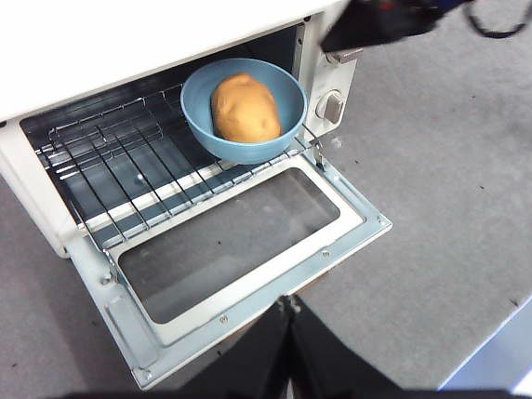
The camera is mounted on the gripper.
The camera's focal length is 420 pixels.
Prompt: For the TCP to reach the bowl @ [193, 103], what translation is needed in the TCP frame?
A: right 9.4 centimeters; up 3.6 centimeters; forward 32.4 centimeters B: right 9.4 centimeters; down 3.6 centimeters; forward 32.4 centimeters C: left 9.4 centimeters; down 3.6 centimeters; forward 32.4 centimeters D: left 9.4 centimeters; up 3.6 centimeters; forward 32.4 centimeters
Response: D

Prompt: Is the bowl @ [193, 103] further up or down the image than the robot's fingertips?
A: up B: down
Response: A

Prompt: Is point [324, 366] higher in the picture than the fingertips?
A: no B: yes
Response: A

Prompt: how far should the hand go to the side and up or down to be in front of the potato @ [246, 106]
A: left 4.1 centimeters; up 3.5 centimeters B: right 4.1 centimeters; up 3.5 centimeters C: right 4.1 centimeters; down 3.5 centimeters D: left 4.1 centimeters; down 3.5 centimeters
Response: A

